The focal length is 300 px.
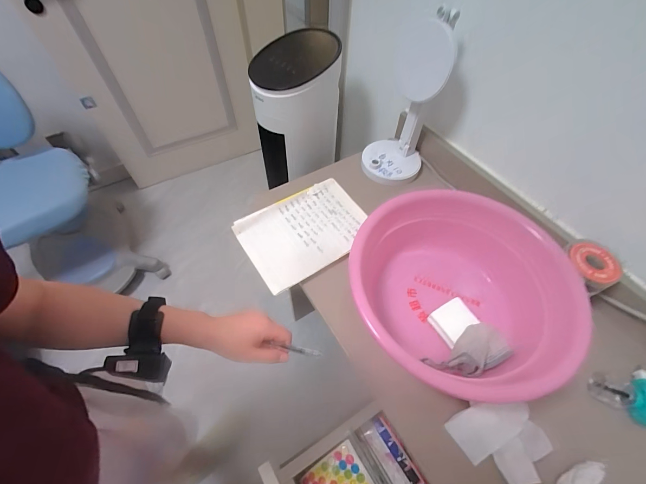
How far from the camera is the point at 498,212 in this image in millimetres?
542

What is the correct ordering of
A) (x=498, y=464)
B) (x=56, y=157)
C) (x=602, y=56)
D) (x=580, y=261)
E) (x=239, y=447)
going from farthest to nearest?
(x=56, y=157) → (x=239, y=447) → (x=602, y=56) → (x=580, y=261) → (x=498, y=464)

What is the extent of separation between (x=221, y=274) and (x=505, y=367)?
4.527 feet

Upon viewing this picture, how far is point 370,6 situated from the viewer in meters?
0.723

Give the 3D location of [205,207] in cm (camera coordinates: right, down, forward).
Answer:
(-69.4, -20.6, 177.3)

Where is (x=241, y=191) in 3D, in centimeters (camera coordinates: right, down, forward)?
(-50.2, -31.0, 186.3)

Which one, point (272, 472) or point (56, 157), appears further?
point (56, 157)

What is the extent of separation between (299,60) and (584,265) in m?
0.672

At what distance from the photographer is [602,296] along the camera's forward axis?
1.739ft

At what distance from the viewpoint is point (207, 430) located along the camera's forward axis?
101.3 centimetres

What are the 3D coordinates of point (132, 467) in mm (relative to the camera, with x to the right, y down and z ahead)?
(-266, 315, 421)

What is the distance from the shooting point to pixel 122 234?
63.32 inches

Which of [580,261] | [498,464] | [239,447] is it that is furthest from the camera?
[239,447]

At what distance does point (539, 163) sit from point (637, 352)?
525 mm

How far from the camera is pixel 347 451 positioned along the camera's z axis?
464mm

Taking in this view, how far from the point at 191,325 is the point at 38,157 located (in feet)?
4.469

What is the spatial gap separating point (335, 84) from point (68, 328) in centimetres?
64.7

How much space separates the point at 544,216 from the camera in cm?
59.6

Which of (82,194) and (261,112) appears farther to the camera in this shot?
(82,194)

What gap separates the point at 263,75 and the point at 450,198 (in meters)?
0.537

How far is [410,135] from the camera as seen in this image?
723 mm

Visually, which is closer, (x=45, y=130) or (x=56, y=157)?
(x=56, y=157)

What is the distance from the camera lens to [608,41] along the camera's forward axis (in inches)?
27.41
